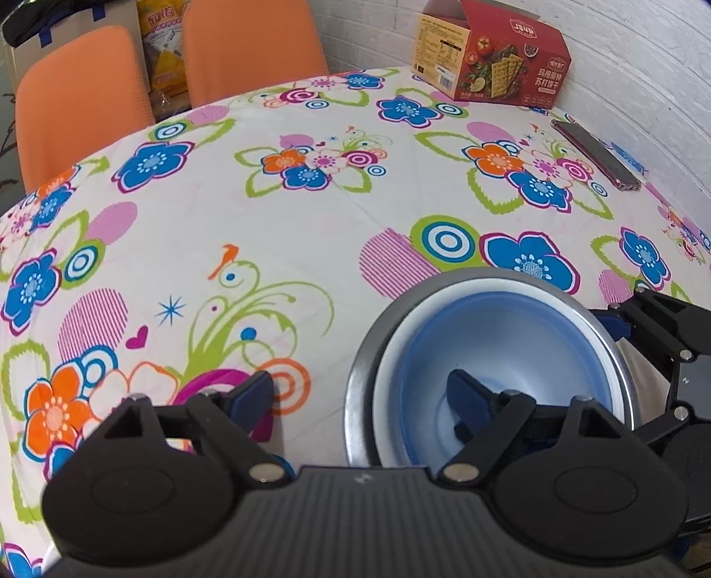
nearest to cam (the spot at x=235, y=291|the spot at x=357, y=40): the spot at x=235, y=291
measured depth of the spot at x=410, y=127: 12.8 inches
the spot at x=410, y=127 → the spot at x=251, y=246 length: 8.9 inches
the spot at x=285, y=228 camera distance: 8.7 inches
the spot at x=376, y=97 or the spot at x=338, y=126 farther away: the spot at x=376, y=97
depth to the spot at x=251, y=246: 8.2 inches
